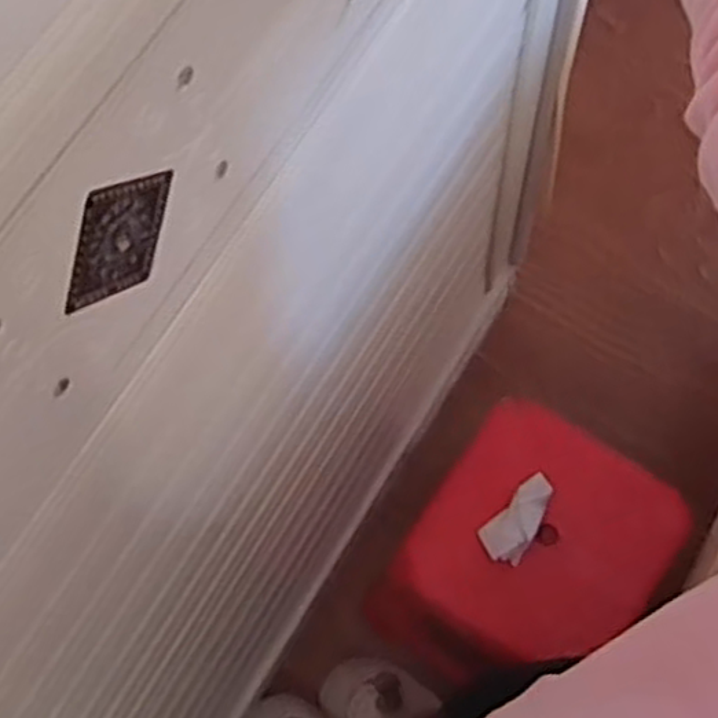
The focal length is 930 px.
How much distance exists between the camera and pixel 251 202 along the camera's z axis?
53.6 cm

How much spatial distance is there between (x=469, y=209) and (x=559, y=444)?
291 millimetres

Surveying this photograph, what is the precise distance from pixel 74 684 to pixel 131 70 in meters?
0.456

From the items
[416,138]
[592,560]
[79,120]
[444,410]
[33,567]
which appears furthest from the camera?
[444,410]

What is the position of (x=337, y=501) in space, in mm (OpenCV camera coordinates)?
(-26, 180, 1166)

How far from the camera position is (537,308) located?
61.83 inches

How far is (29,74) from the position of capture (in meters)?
0.325

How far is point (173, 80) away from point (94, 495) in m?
0.237

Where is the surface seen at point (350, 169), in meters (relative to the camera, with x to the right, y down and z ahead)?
(-0.005, -0.132, 0.661)

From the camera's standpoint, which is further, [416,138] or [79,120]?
[416,138]

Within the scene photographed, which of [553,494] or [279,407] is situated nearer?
[279,407]

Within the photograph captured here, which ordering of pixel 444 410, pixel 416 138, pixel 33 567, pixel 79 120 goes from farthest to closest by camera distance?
1. pixel 444 410
2. pixel 416 138
3. pixel 33 567
4. pixel 79 120

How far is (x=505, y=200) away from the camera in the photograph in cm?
116.8

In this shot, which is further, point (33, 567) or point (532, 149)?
point (532, 149)

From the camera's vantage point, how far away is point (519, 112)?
100.8 cm

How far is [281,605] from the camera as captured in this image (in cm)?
116.7

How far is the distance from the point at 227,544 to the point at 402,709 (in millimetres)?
576

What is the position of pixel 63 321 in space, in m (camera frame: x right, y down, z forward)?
(-0.130, -0.016, 0.425)

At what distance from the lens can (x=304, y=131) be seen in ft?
1.796

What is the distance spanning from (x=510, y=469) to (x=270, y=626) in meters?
0.373

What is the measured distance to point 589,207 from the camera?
1.503 metres

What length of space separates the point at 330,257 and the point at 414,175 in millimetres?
136

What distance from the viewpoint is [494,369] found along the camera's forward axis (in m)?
1.561
